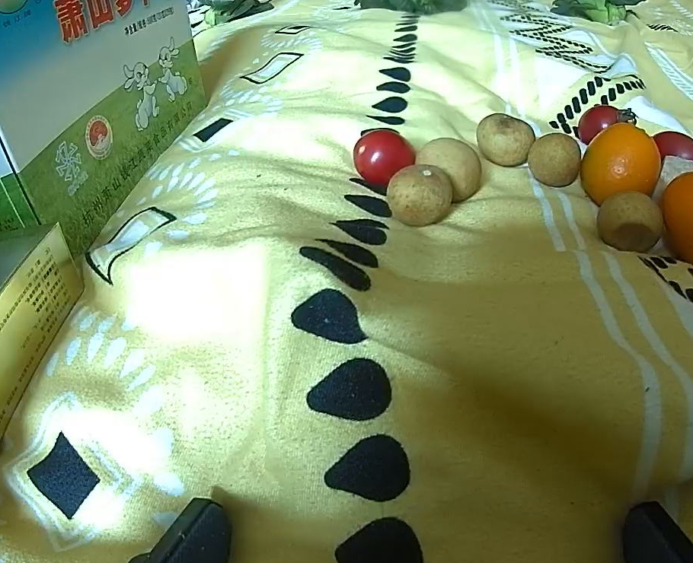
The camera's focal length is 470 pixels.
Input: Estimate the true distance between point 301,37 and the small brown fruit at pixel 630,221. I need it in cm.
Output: roughly 28.5 cm
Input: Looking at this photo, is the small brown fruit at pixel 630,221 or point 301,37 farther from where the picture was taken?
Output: point 301,37
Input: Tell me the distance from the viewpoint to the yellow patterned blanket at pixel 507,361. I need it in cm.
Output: roughly 8.8 cm
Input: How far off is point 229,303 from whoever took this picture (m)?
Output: roughly 0.115 m
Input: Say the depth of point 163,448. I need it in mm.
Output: roughly 98 mm
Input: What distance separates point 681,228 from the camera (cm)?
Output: roughly 13.5 cm
